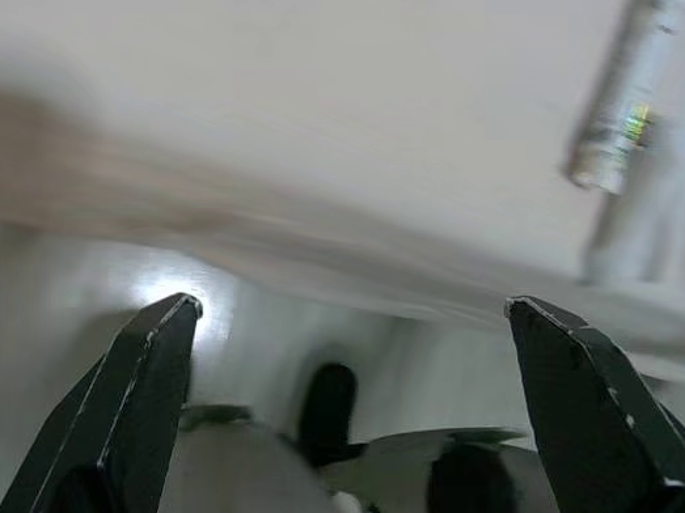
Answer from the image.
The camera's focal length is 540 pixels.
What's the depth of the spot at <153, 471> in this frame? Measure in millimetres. Roughly 84 mm.
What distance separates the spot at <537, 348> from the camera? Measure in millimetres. That's 101 mm.
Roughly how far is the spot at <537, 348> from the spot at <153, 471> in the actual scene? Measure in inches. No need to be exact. About 3 in, straight-line.
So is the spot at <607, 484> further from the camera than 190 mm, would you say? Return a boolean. false
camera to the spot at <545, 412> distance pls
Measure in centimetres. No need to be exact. Maybe 9 cm.
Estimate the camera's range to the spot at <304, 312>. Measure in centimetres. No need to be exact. Around 76 cm.
